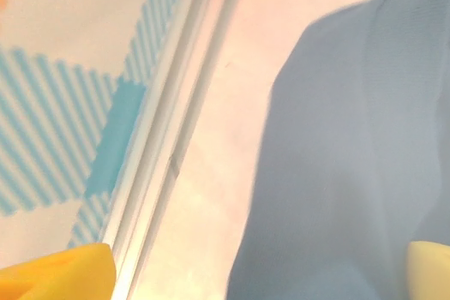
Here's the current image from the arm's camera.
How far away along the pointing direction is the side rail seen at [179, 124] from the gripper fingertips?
12.3 cm.
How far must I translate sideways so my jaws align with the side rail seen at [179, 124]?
Left: 4.8 cm.
